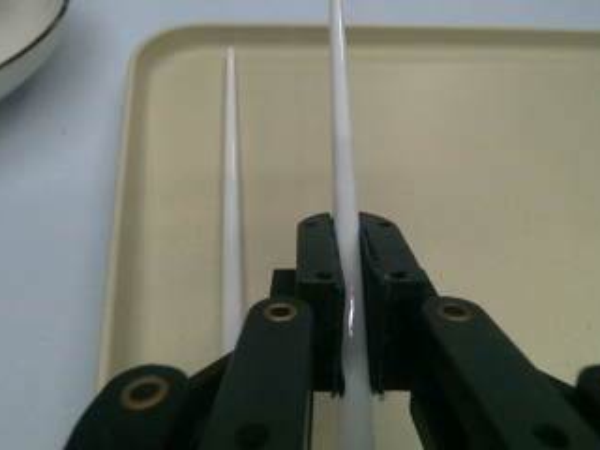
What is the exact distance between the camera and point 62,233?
0.140 m

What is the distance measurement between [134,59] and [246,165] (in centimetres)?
7.5

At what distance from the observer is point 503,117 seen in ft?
0.679

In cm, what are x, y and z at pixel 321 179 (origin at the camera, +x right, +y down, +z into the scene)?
(0.9, -1.9, 16.6)

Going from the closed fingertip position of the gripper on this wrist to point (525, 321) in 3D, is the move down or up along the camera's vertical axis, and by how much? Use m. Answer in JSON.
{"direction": "down", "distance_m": 0.026}

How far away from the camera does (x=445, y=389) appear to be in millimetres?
61

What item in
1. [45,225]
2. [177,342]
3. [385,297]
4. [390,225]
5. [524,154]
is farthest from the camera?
[524,154]

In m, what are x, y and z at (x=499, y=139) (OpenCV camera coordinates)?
(0.097, -0.041, 0.195)

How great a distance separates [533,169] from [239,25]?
16.0 cm

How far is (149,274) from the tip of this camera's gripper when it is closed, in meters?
0.062

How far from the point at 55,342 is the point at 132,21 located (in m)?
0.182

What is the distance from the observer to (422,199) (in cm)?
16.5

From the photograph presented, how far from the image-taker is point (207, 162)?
164 mm

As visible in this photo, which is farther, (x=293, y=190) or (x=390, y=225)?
(x=293, y=190)

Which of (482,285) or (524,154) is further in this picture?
(524,154)

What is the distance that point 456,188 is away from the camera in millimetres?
172

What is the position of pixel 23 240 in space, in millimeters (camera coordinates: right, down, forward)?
(-93, 5, 136)

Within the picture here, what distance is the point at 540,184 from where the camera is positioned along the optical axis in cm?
18.0

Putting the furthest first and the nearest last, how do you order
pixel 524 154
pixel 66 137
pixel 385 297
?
pixel 524 154 > pixel 66 137 > pixel 385 297

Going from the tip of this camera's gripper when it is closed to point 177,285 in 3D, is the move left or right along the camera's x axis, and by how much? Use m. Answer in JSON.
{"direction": "left", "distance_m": 0.050}

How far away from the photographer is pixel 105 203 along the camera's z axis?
0.150 metres

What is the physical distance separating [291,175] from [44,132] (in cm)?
10.3

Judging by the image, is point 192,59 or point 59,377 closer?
point 59,377

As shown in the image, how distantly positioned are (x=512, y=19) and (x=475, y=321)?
0.292m

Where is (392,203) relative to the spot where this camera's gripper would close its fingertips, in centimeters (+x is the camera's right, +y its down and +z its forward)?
(2.7, -1.6, 4.9)

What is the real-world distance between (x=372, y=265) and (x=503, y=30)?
0.228m

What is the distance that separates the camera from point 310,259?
8.5 cm
